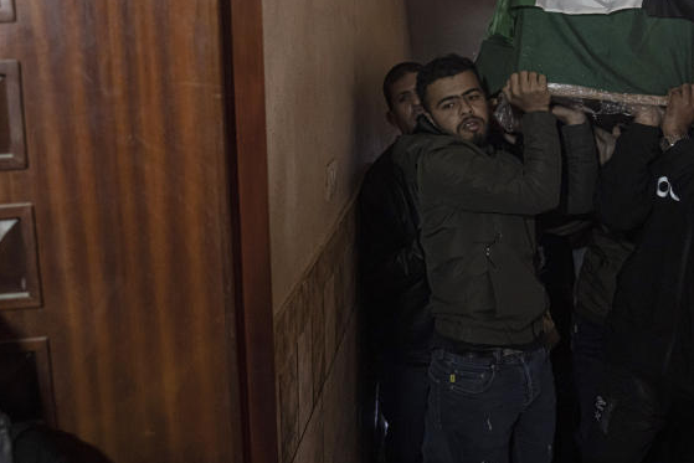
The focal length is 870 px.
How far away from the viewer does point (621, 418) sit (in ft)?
8.36

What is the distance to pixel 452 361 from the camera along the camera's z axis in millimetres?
2383

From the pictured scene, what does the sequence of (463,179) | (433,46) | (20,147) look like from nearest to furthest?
(20,147) < (463,179) < (433,46)

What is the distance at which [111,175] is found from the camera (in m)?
1.19

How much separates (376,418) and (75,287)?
214 centimetres

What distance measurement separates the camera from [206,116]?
3.97 feet

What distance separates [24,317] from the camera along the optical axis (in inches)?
47.1

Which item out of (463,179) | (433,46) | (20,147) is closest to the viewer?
(20,147)

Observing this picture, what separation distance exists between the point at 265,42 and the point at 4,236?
538mm

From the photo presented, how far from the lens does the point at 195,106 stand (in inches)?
47.4

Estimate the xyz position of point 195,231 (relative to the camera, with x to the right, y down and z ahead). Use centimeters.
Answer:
(-22, 0, 124)

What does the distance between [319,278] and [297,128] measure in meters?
0.41

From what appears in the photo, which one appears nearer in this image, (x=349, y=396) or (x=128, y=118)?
(x=128, y=118)

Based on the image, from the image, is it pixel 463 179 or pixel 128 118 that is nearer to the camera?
pixel 128 118

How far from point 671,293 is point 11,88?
1.87m

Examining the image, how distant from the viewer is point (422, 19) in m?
4.45

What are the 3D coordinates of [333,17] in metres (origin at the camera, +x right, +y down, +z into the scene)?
(-0.04, -0.55, 2.27)

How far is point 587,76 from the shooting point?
2300 millimetres

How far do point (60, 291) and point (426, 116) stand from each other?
1436 millimetres

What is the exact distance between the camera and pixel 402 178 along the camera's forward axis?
2669 mm

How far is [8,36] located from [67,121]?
0.13 m

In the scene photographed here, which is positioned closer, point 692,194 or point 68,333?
point 68,333

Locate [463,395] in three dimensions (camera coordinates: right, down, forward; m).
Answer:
(0.31, 0.44, 2.38)
